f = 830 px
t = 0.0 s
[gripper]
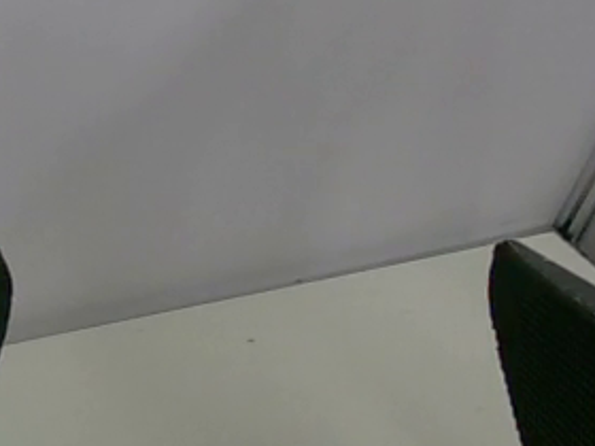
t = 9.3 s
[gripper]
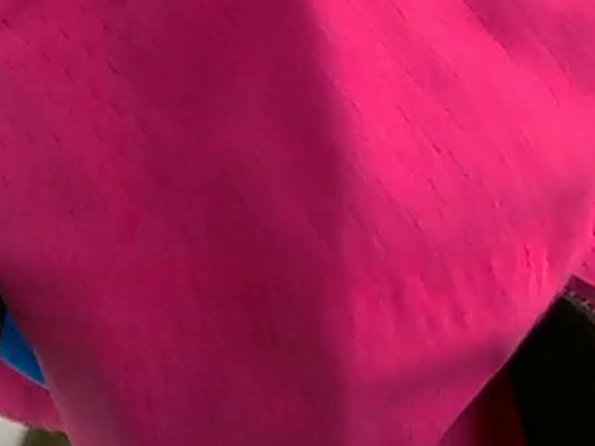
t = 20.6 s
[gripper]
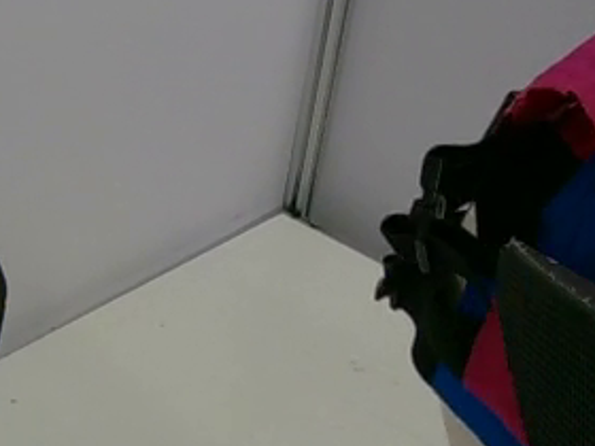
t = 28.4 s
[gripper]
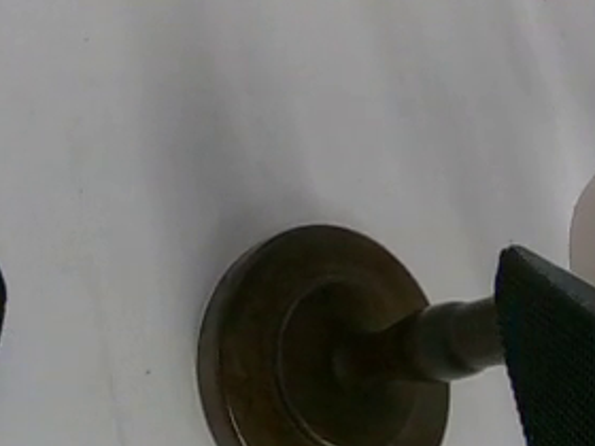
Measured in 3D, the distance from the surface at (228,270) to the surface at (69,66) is 13.5 cm.
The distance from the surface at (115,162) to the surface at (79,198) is 2.9 cm.
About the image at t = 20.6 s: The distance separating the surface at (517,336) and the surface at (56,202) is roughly 63.1 cm.
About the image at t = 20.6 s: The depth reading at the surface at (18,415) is 67.6 cm.
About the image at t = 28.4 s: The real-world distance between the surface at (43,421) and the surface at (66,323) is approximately 4.5 cm.
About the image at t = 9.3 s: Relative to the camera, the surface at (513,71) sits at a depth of 10.3 cm.
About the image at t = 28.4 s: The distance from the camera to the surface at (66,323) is 38.5 cm.
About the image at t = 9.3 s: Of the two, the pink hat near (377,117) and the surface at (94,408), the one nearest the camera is the pink hat near (377,117).
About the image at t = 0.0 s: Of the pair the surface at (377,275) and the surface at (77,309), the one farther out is the surface at (377,275).
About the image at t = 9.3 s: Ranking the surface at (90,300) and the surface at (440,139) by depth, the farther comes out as the surface at (90,300).
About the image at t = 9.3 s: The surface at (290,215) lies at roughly 10.5 cm from the camera.
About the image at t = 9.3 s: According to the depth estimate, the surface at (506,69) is 10.3 cm from the camera.
